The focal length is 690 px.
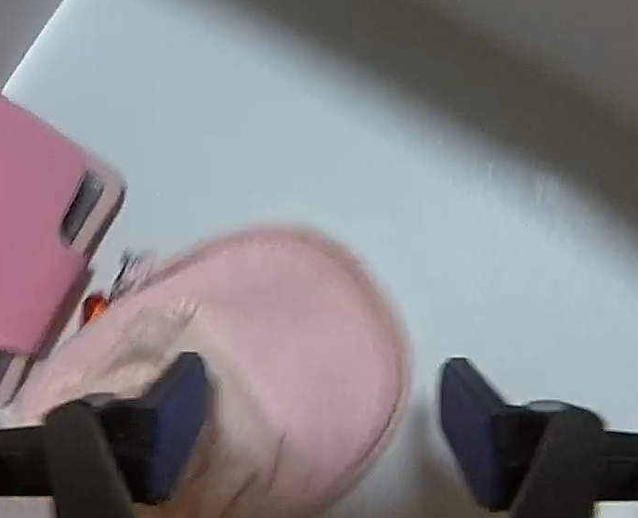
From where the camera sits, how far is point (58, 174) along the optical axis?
0.749 ft

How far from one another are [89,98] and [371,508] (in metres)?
0.172

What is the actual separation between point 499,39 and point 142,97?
12.4 cm

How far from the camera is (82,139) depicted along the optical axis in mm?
240

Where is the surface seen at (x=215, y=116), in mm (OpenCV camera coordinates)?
(-35, -48, 230)

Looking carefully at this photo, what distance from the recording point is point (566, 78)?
199mm

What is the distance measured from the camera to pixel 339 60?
222 mm

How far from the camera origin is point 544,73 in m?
0.204

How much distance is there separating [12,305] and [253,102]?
10.9cm

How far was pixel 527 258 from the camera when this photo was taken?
204 mm

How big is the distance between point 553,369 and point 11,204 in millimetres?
189

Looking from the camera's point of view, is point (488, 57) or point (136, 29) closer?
point (488, 57)

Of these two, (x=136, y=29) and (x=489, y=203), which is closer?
(x=489, y=203)

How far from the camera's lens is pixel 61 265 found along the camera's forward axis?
0.224 m

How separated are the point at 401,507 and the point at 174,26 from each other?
0.593 feet

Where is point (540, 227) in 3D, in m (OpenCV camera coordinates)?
(0.067, -0.009, 0.204)

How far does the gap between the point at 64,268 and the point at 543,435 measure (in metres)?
0.180

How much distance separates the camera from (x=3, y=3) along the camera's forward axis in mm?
226

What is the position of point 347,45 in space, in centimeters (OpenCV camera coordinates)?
(0.9, -7.0, 22.1)

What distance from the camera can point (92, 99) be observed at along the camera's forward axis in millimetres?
241
